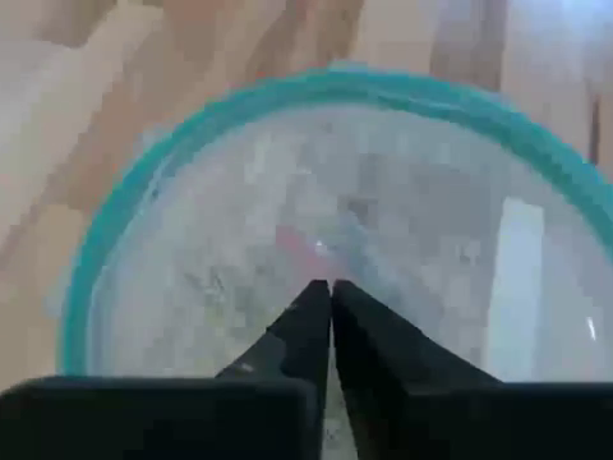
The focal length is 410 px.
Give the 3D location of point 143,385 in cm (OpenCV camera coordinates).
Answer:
(-1.4, 1.4, 3.5)

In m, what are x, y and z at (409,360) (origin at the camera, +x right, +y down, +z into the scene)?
(0.016, 0.021, 0.065)

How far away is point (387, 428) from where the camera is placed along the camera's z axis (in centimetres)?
6.4

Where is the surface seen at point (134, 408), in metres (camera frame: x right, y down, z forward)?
(-0.015, 0.015, 0.035)

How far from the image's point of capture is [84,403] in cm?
3.4

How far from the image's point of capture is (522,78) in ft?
0.992

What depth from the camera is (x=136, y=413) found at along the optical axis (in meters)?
0.035

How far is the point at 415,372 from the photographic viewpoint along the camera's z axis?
0.202 feet

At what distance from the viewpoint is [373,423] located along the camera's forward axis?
0.072 metres

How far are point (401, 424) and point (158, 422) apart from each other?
0.120ft

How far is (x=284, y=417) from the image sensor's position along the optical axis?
0.035 meters

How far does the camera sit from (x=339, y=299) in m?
0.094

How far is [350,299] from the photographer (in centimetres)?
9.3

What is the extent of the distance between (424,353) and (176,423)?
4.5 cm
